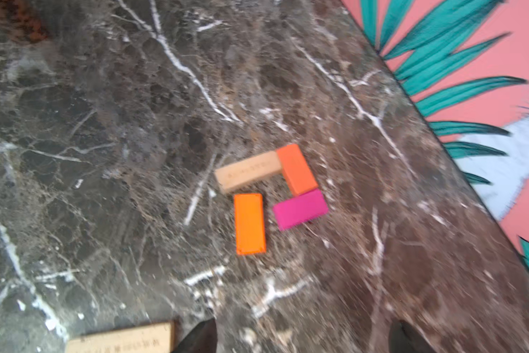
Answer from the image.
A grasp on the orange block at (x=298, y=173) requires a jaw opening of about 3 centimetres.
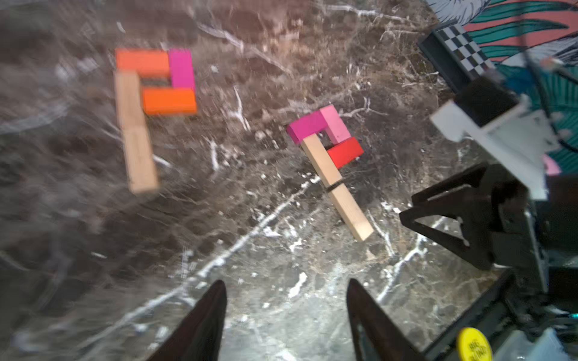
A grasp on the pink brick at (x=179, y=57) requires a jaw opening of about 3 centimetres.
